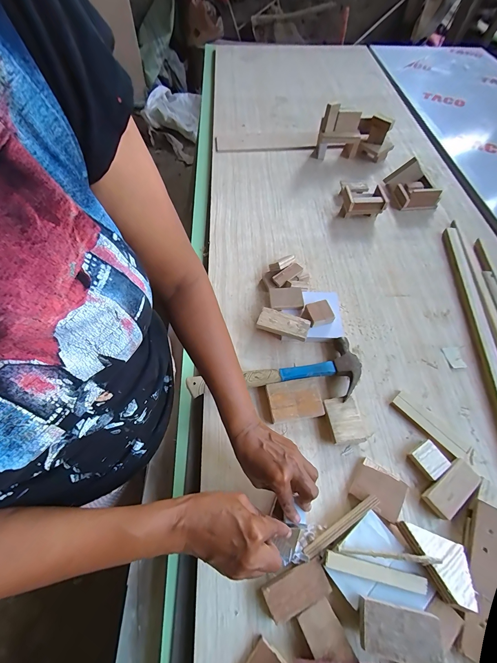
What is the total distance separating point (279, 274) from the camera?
1.770 feet

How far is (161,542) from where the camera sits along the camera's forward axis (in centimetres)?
25.0

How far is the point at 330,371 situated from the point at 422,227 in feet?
1.564

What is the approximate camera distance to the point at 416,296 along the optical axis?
1.811 ft

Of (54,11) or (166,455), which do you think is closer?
(54,11)

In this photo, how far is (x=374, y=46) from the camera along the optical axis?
1.117m

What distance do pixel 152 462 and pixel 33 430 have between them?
1.047 feet

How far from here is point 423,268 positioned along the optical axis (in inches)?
23.46

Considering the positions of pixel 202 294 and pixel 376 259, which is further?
pixel 376 259

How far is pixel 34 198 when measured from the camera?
0.467ft

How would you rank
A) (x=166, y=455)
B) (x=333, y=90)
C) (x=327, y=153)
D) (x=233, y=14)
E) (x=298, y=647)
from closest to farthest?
(x=298, y=647)
(x=166, y=455)
(x=327, y=153)
(x=333, y=90)
(x=233, y=14)

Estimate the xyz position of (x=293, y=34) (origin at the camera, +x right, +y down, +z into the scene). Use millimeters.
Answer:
(322, -2100, 1904)

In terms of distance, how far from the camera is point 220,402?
341 millimetres

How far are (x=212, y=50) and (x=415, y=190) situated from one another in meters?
1.014

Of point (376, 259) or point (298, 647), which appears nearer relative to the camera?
point (298, 647)

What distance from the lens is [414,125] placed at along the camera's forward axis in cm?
88.7

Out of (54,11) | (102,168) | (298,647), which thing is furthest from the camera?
(298,647)

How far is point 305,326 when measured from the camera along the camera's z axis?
475 mm

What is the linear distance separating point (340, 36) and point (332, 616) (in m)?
2.798

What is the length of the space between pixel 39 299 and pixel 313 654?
16.96 inches

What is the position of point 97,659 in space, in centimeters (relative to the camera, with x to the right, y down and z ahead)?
(-43.8, 95.2, 78.1)

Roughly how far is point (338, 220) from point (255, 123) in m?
0.480

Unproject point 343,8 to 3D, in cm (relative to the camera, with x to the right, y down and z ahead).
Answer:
(60.4, -205.4, 171.1)
